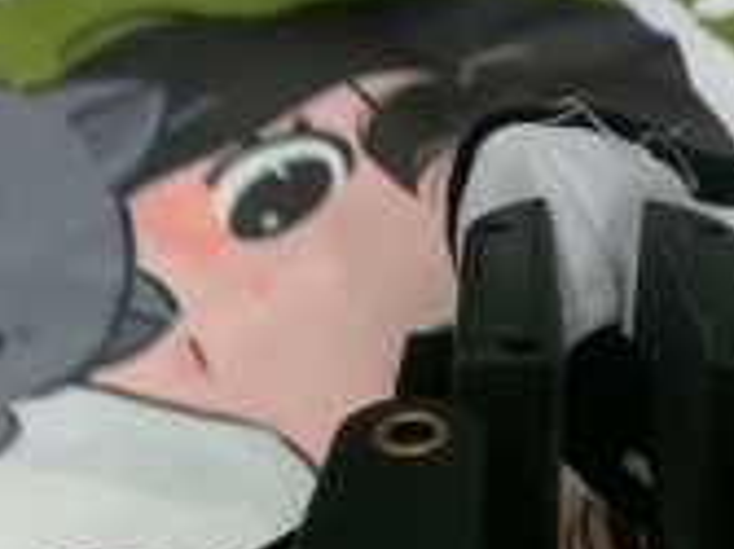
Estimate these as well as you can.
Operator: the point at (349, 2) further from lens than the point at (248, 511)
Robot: yes
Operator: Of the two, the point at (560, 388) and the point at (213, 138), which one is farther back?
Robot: the point at (213, 138)
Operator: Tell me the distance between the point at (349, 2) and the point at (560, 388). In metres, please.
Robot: 0.123 m
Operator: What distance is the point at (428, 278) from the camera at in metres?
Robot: 0.147 m
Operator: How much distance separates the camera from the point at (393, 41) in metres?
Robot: 0.175 m
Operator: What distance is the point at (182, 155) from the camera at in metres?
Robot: 0.162 m
